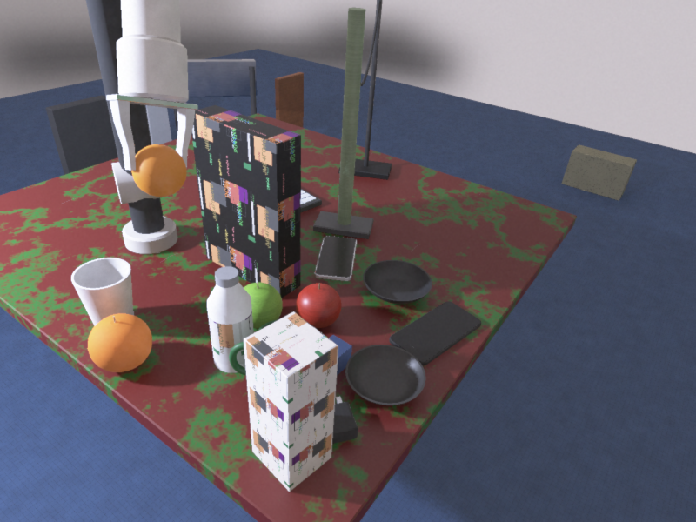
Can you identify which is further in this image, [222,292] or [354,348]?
[354,348]

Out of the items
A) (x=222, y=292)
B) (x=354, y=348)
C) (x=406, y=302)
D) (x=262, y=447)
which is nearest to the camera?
(x=262, y=447)

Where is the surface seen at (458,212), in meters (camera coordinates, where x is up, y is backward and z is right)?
(0.112, -1.163, 0.255)

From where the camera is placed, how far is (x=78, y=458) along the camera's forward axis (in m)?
1.58

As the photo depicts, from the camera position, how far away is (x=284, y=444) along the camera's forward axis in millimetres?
534

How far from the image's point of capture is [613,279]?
257.0 cm

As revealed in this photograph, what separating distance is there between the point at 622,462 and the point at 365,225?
131.1cm

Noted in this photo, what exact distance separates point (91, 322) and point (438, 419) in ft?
4.30

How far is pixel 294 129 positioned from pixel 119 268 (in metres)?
0.91

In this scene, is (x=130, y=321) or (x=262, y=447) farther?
(x=130, y=321)

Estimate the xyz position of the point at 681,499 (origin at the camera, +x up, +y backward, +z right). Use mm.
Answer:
(-752, -1577, 1050)

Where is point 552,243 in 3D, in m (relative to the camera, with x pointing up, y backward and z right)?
(0.038, -1.073, 0.439)

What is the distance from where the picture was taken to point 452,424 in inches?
69.53

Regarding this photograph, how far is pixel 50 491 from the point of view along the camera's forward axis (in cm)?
148.3

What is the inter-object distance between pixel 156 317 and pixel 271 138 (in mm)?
344

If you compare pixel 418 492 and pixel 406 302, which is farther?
pixel 418 492

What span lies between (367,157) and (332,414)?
85.8cm

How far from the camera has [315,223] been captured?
1056mm

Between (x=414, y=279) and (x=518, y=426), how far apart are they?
1126 millimetres

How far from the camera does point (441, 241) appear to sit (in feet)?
3.45

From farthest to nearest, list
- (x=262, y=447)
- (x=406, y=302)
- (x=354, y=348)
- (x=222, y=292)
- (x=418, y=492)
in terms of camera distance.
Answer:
(x=418, y=492) > (x=406, y=302) > (x=354, y=348) > (x=222, y=292) > (x=262, y=447)

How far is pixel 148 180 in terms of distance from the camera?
0.58 metres

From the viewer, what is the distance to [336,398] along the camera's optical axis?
2.217ft
